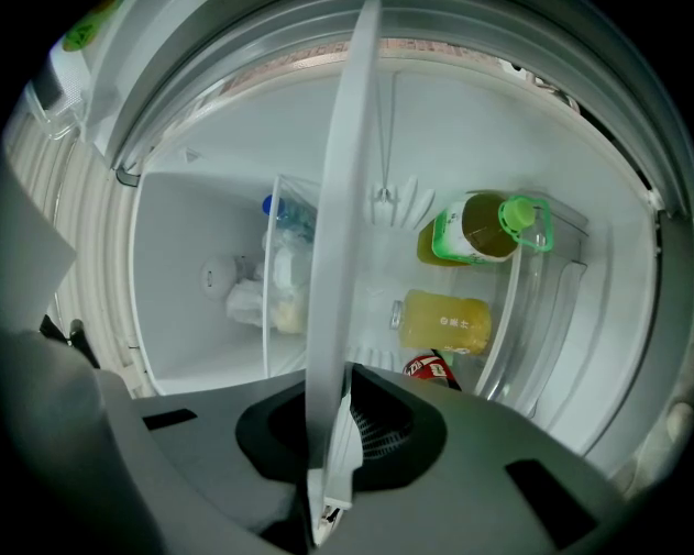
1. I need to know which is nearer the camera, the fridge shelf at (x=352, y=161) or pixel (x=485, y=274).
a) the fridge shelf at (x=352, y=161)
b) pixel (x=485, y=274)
a)
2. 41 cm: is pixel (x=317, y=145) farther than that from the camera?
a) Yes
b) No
b)
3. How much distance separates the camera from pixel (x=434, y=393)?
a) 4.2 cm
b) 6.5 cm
b)
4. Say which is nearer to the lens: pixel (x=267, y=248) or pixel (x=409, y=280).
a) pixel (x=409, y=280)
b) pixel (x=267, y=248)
b)
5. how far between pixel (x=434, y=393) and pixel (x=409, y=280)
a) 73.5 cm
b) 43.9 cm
b)
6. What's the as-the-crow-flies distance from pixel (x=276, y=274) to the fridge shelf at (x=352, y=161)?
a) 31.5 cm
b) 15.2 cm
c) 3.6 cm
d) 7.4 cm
a)
